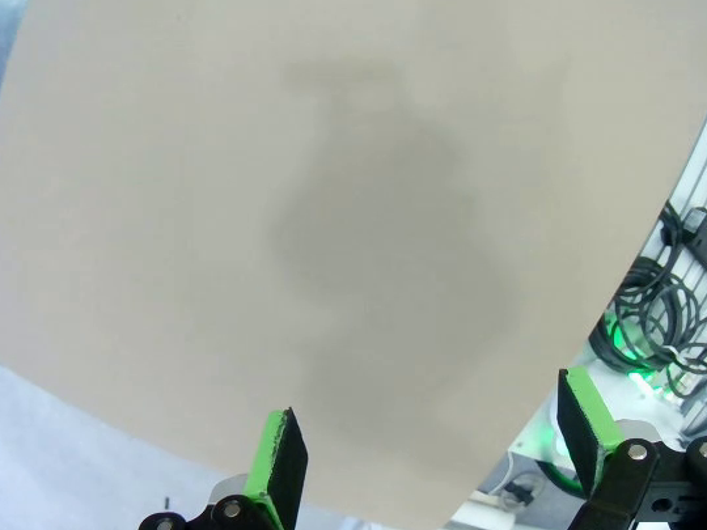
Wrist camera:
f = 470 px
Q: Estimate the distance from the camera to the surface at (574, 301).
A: About 0.402 m.
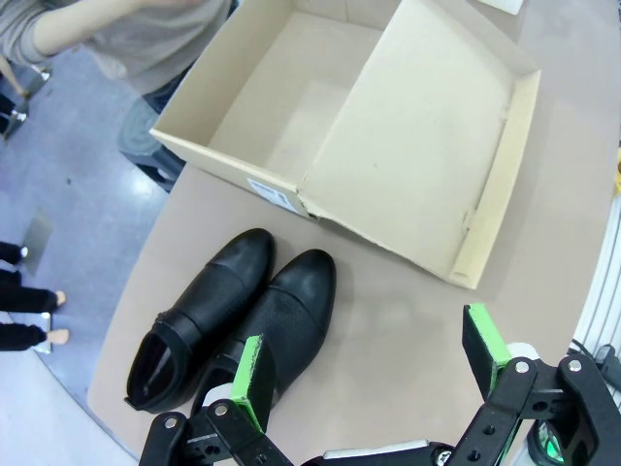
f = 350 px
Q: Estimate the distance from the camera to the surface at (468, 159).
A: About 0.400 m.
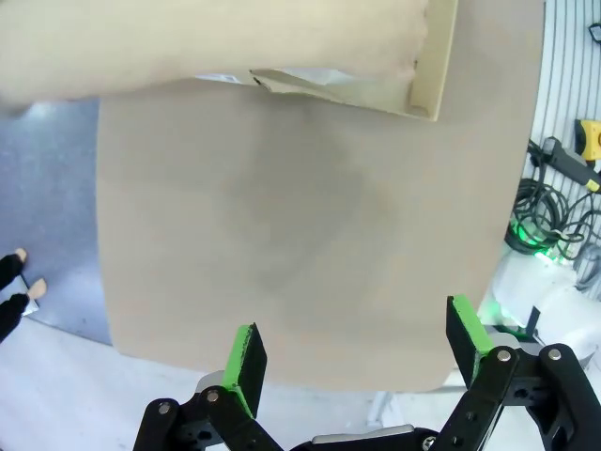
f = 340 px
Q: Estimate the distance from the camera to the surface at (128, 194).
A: About 0.426 m.
